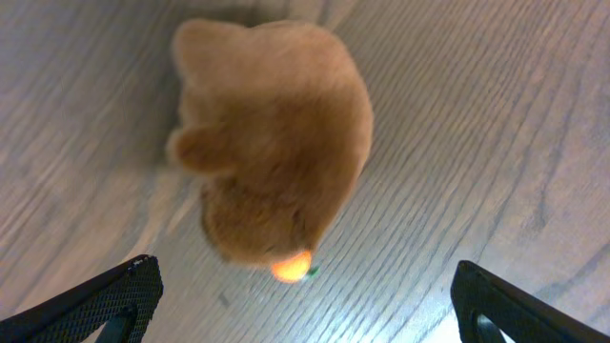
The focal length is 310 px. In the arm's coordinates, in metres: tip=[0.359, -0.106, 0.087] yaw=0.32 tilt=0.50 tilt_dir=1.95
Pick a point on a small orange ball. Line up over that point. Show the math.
Small orange ball: pixel (289, 271)
Where the gripper would land: (305, 254)
Offset right in the picture ≈ -0.009 m
Offset up in the picture ≈ -0.013 m
Picture right, in the arm's axes = (cos(yaw), sin(yaw)) = (cos(0.32), sin(0.32)) = (0.949, 0.315)
Picture up, in the arm's axes = (-sin(yaw), cos(yaw)) = (-0.315, 0.949)
Move = offset right × picture right + offset up × picture up = -0.009 × (0.949, 0.315) + (-0.013) × (-0.315, 0.949) = (-0.004, -0.015) m
Goal = tip + move = (0.359, -0.106) + (-0.004, -0.015) = (0.355, -0.121) m
Length of the move = √((-0.004)² + (-0.015)²) = 0.016 m
Lined up already (within 0.02 m)? 0.016 < 0.02, so yes
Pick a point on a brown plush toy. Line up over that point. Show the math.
Brown plush toy: pixel (272, 137)
Where the gripper would land: (305, 254)
Offset right in the picture ≈ -0.013 m
Offset up in the picture ≈ 0.050 m
Picture right, in the arm's axes = (cos(yaw), sin(yaw)) = (cos(0.32), sin(0.32)) = (0.949, 0.315)
Picture up, in the arm's axes = (-sin(yaw), cos(yaw)) = (-0.315, 0.949)
Move = offset right × picture right + offset up × picture up = -0.013 × (0.949, 0.315) + 0.050 × (-0.315, 0.949) = (-0.028, 0.043) m
Goal = tip + move = (0.359, -0.106) + (-0.028, 0.043) = (0.331, -0.063) m
Length of the move = √((-0.028)² + 0.043²) = 0.051 m
Lined up already (within 0.02 m)? 0.051 ≥ 0.02, so no
